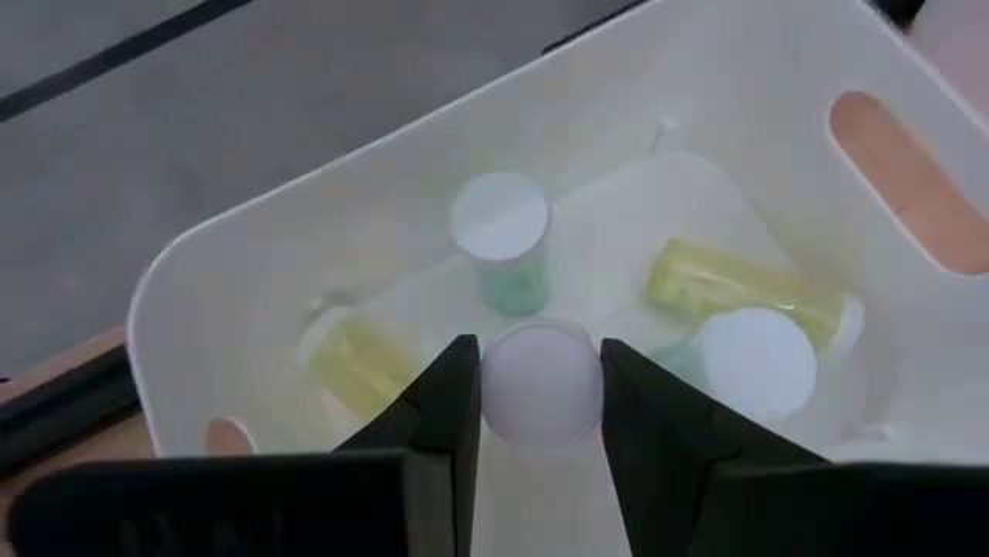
If the arm on the image's right takes whichever of the two is further right, which does it take, the round white cap at (499, 214) or the small bottle at (705, 283)?
Answer: the small bottle
To move the view from the round white cap at (499, 214) over to the small bottle at (705, 283), should the frame pan left or right?
Answer: right
